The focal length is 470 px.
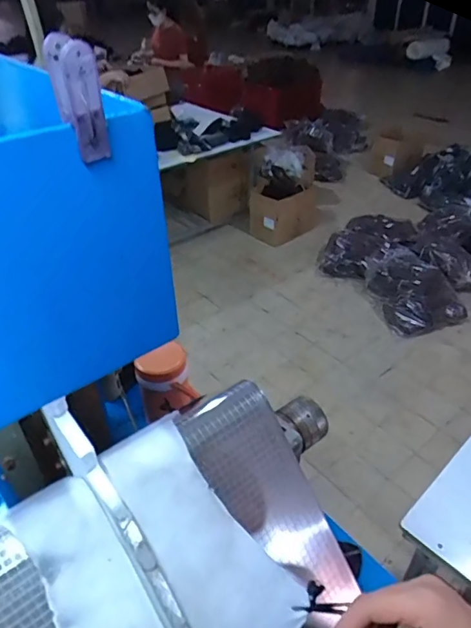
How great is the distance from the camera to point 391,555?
197.6 centimetres

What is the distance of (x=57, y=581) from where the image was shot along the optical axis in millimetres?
493

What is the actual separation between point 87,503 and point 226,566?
18.8 cm

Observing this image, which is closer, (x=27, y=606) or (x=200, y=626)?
(x=27, y=606)

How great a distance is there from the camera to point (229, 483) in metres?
0.612

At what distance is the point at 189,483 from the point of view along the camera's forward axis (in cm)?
57.2

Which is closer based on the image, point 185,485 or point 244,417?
point 185,485

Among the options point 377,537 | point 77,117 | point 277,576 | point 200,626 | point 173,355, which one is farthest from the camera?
point 377,537

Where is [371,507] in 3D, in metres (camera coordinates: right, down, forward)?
(0.602, 0.855, 2.076)

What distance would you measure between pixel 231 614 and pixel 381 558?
1669 millimetres

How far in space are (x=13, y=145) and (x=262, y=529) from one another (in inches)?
21.44

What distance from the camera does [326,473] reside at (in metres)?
2.132

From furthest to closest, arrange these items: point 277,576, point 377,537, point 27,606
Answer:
point 377,537 > point 277,576 > point 27,606

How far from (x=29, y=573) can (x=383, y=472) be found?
78.50 inches

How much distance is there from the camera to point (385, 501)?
2.107 meters

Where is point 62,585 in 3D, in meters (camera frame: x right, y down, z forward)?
(-0.182, 0.286, 0.494)

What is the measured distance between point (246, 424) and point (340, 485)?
1676 millimetres

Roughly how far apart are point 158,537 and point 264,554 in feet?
0.497

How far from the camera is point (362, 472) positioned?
7.147 ft

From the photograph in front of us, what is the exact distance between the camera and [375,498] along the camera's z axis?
2.111 meters

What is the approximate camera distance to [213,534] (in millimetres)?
575

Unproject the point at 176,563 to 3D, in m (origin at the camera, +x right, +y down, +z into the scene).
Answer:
(-0.069, 0.289, 0.546)

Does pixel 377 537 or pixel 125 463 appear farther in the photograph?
pixel 377 537
